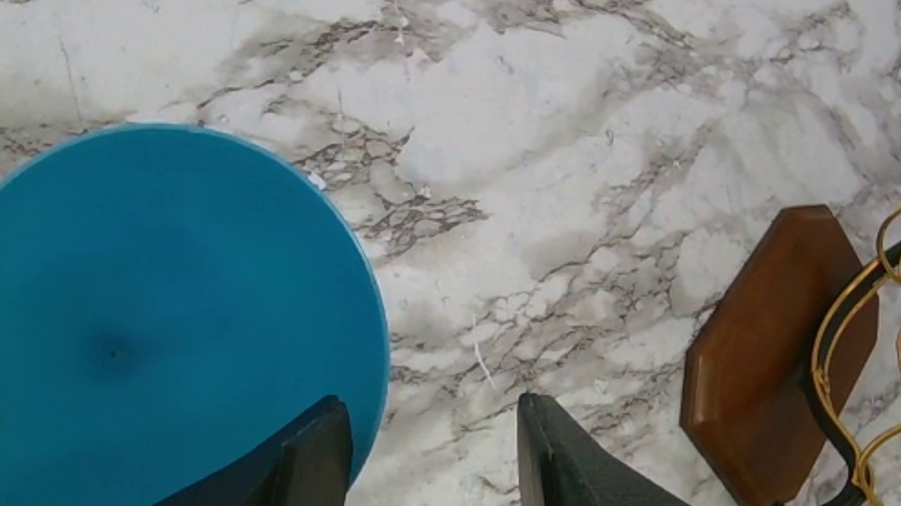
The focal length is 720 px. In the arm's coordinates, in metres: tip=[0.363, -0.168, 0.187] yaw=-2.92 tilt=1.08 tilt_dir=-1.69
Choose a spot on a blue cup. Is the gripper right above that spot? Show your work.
Blue cup: at (155, 293)
Going straight down, the gripper lands at: (227, 403)
Offset right in the picture ~ -0.045 m
Offset up in the picture ~ 0.030 m
Picture right, in the arm's axes = (cos(yaw), sin(yaw)) = (cos(-2.92), sin(-2.92)) = (-0.976, -0.220)
Picture up, in the arm's axes = (-sin(yaw), cos(yaw)) = (0.220, -0.976)
Move = offset right * picture right + offset up * picture up = -0.045 * (-0.976, -0.220) + 0.030 * (0.220, -0.976) = (0.051, -0.019) m
Target = tip + move = (0.363, -0.168) + (0.051, -0.019) = (0.414, -0.187) m
Length of the move = sqrt(0.051**2 + (-0.019)**2) = 0.054 m
Lined up (within 0.02 m)? 0.054 >= 0.02, so no
